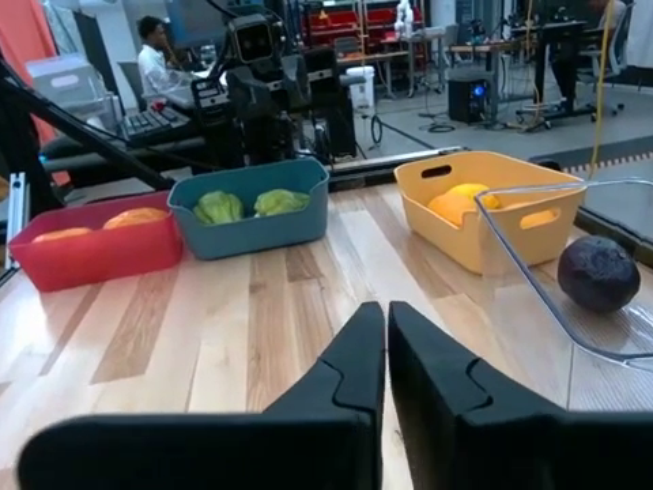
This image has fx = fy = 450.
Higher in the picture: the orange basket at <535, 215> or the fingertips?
The orange basket at <535, 215>.

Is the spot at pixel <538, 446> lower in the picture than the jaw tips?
Yes.

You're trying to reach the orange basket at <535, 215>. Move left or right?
Right.

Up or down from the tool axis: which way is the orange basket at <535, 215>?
Down.

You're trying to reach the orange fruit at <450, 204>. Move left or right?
Right.

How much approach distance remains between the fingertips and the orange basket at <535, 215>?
32.2cm.

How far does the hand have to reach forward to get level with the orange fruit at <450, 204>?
39.9cm.

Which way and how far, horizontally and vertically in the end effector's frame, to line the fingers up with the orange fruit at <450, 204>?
Right 11.2cm, down 7.4cm.

